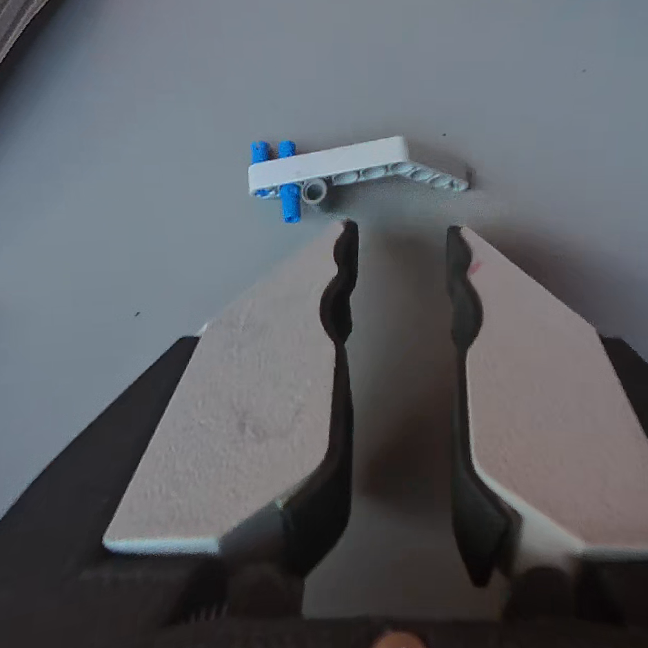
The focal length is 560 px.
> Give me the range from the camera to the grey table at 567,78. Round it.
18 cm.
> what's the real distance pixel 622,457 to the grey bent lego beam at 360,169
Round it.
11 cm.
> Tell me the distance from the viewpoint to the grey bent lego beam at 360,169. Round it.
15 cm.
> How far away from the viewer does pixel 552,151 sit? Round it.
17 cm.
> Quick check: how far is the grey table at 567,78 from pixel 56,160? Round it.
16 cm.
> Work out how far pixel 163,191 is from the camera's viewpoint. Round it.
16 cm.
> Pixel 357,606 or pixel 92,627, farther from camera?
Pixel 357,606.
